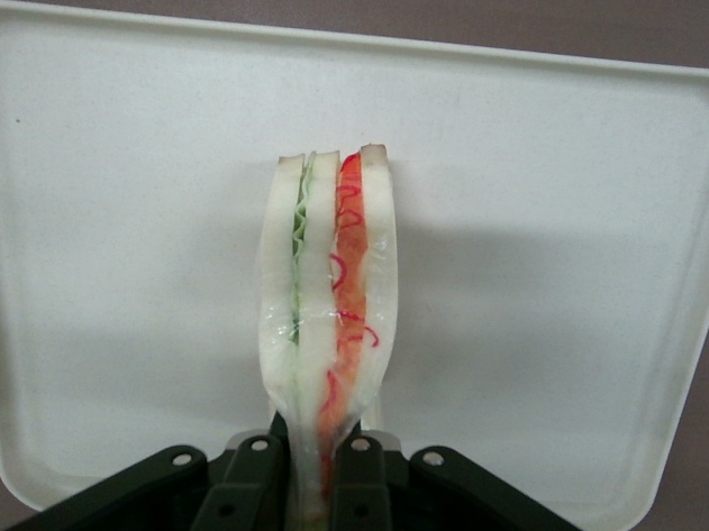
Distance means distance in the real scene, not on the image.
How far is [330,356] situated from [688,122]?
211 mm

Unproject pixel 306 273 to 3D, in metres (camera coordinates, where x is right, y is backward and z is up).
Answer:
(-0.016, -0.143, -0.003)

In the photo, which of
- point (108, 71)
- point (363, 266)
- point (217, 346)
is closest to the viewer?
point (363, 266)

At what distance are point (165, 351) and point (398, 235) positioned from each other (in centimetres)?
14.1

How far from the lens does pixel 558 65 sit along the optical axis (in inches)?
8.01

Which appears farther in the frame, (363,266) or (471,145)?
(471,145)

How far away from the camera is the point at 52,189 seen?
0.214 m

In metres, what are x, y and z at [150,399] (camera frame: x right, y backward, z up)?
(-0.115, -0.243, -0.075)

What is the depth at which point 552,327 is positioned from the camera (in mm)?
236

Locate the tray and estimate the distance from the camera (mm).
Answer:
[554,245], 225 mm

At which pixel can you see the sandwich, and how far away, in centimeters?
(327, 322), 13.7 centimeters

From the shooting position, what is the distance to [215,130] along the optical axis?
0.209m

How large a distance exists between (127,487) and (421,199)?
0.170m

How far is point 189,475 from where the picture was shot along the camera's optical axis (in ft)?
0.341

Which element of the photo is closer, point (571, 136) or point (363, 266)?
point (363, 266)

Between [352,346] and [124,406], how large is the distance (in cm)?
17.9

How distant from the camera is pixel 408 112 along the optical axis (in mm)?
209

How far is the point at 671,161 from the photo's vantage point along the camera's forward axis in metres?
0.216

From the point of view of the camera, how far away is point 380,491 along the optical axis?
91 millimetres
